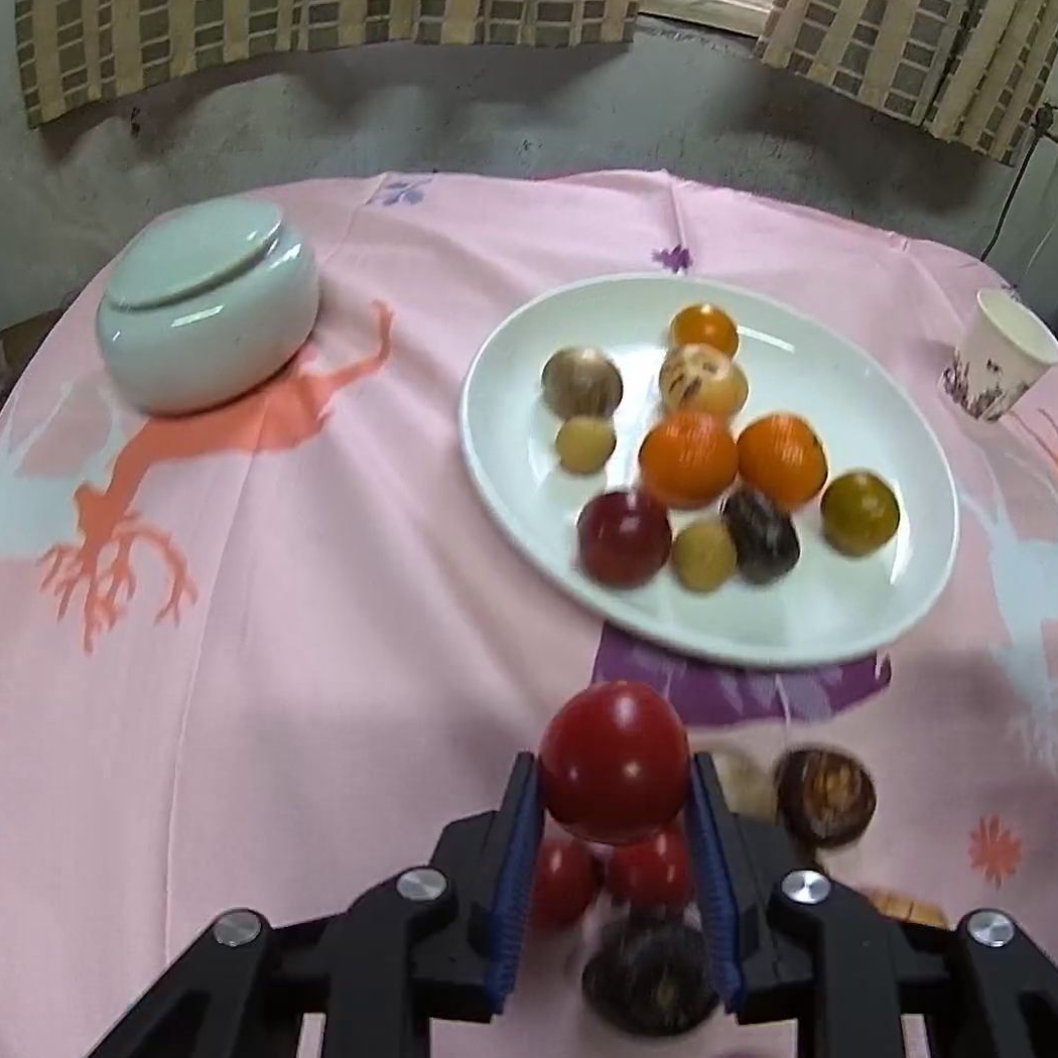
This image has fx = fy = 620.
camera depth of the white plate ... 27.1 cm
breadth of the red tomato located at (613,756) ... 2.8 cm
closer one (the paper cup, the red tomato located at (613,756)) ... The red tomato
